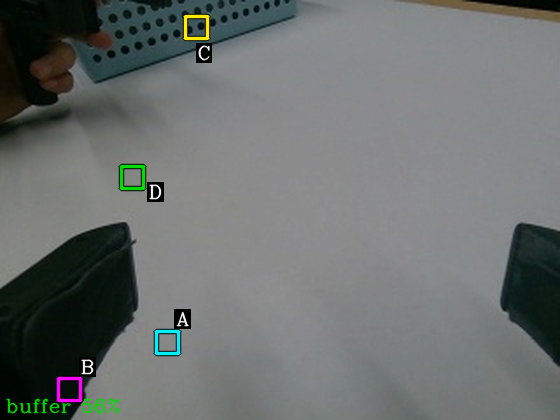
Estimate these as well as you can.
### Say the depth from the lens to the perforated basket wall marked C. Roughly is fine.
~41 centimeters

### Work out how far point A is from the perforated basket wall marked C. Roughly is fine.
~36 centimeters

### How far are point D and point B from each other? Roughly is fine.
~20 centimeters

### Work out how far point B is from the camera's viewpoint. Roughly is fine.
~7 centimeters

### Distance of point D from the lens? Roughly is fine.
~25 centimeters

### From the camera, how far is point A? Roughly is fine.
~15 centimeters

